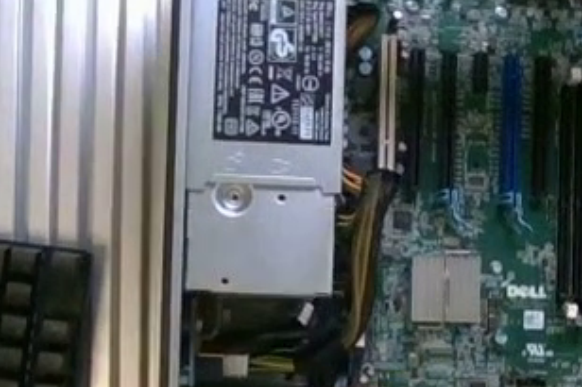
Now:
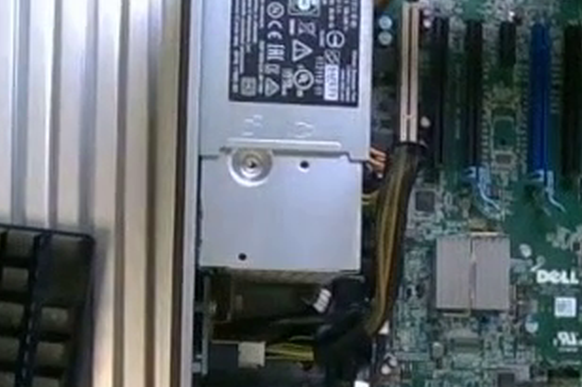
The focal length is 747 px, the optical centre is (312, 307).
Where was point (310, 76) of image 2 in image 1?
[287, 117]
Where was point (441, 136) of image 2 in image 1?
[417, 160]
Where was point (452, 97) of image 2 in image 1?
[428, 122]
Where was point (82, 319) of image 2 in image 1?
[80, 331]
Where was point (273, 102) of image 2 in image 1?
[253, 141]
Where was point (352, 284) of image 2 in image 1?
[332, 299]
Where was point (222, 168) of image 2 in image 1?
[206, 201]
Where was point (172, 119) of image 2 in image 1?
[166, 142]
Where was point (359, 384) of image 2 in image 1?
out of view
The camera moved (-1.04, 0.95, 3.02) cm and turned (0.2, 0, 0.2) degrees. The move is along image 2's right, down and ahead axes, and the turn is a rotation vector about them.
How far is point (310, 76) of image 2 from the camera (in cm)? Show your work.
In image 1: (287, 117)
Lens distortion: small
With the camera's turn undone = (287, 117) rotated by (-0.2, 0, -0.2) degrees = (286, 120)
Disparity in y = 120 - 76 = 44 px
Pixels from centre = 120 - 307 = -187 px
Depth = (focal length × move down - pixels from centre × move ahead) / disparity = (747 × 0.95 - (-187) × 3.02) / 44 = (709.65 - (-564.74)) / 44 = 1274.39 / 44 = 29.0 cm
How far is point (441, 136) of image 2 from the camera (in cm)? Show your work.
In image 1: (417, 160)
Lens distortion: small
With the camera's turn undone = (417, 160) rotated by (-0.2, 0, -0.2) degrees = (416, 162)
Disparity in y = 162 - 136 = 26 px
Pixels from centre = 162 - 307 = -145 px
Depth = (focal length × move down - pixels from centre × move ahead) / disparity = (747 × 0.95 - (-145) × 3.02) / 26 = (709.65 - (-437.9)) / 26 = 1147.55 / 26 = 44.1 cm
